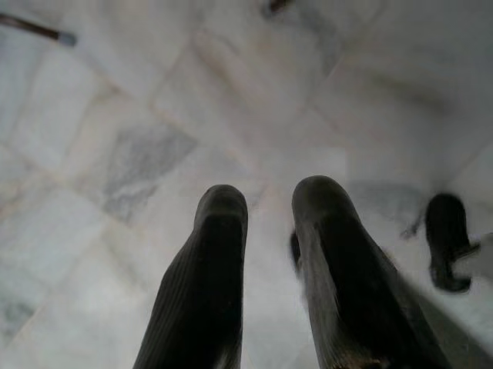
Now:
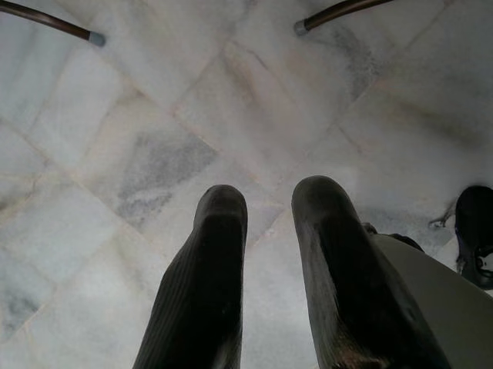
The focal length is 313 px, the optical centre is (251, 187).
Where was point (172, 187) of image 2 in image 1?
[156, 179]
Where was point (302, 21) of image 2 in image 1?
[268, 4]
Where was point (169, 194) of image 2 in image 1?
[154, 186]
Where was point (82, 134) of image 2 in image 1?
[62, 135]
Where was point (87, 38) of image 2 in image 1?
[56, 38]
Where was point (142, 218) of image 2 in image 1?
[130, 212]
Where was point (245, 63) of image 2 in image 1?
[216, 50]
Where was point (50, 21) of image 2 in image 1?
[18, 24]
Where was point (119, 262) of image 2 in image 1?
[110, 258]
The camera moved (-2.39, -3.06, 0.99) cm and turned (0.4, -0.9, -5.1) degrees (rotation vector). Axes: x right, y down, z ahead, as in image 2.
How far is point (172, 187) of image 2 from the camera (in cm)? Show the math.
Same point in image 1: (156, 179)
Lens distortion: small
Without the rotation = (156, 179) rotated by (-0.4, 0.9, 5.1) degrees = (162, 173)
Shift in y = 173 - 187 = -14 px
Pixels from centre = 173 - 187 = -14 px
Depth = (focal length * move down - pixels from centre * move ahead) / shift = (313 * (-3.06) - (-14) * 0.99) / (-14) = (-957.78 - (-13.86)) / (-14) = -943.92 / (-14) = 67.4 cm
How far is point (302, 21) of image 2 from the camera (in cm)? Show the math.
Same point in image 1: (268, 4)
Lens distortion: small
Without the rotation = (268, 4) rotated by (-0.4, 0.9, 5.1) degrees = (289, 9)
Shift in x = 289 - 302 = -13 px
Pixels from centre = 289 - 251 = 38 px
Depth = (focal length * move right - pixels from centre * move ahead) / shift = (313 * (-2.39) - 38 * 0.99) / (-13) = (-748.07 - 37.62) / (-13) = -785.69 / (-13) = 60.4 cm
